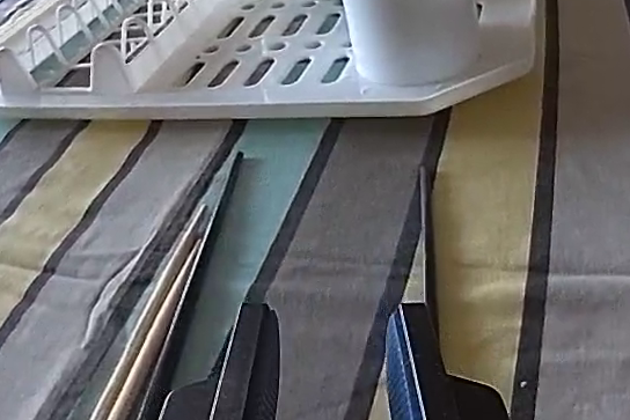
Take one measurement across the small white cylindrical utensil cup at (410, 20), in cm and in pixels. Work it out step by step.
Actual span ≈ 6.5 cm
Edges: (346, 26), (478, 14)
Span in pixels = √((478 − 346)² + (26 − 14)²) = 133 px
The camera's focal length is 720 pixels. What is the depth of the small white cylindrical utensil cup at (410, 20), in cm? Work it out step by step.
Depth = focal length × actual span / span in pixels = 720 × 6.5 / 133 = 35.2 cm
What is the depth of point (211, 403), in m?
0.093
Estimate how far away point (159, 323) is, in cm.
26.0
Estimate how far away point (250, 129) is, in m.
0.365
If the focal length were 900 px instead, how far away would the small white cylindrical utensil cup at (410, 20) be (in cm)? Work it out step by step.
Depth = focal length × actual span / span in pixels = 900 × 6.5 / 133 = 44.0 cm
